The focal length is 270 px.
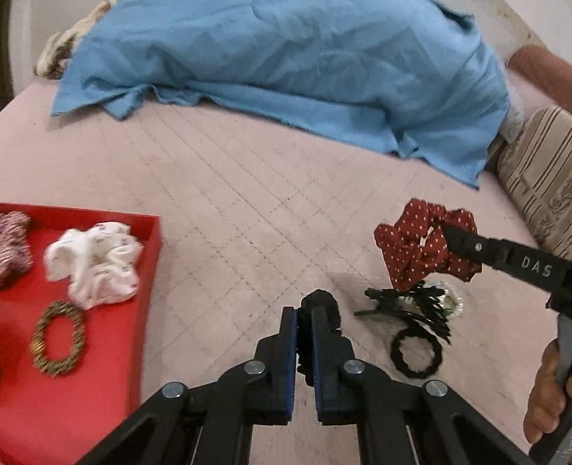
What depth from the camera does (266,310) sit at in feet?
0.71

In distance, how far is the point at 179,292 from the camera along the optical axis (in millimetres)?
206

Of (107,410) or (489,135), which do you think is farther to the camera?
(489,135)

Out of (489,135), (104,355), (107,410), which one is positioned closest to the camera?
(107,410)

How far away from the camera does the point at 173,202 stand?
0.26 m

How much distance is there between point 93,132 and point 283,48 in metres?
0.34

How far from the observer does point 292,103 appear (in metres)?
0.43

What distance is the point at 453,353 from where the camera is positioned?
0.727ft

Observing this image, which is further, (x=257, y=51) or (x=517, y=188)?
(x=517, y=188)

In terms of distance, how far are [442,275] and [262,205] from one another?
9.44 inches

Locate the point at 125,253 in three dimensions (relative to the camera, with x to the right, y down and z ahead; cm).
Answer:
(-12.6, 1.5, 17.9)

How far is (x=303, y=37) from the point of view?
364mm

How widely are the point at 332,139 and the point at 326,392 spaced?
1.408 ft

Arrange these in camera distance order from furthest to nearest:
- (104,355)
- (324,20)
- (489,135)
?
(489,135), (324,20), (104,355)

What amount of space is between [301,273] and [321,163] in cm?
19.4

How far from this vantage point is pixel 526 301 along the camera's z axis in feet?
0.98

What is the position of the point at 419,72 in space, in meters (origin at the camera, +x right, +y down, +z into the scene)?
(0.250, -0.316, 0.396)

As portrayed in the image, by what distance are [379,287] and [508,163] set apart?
658mm

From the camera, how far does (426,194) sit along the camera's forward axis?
40.6 cm

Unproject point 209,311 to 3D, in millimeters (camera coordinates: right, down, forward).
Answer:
(-63, 63, 203)

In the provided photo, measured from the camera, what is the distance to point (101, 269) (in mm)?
158

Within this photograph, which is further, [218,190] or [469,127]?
[469,127]

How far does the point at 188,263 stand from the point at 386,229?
172mm
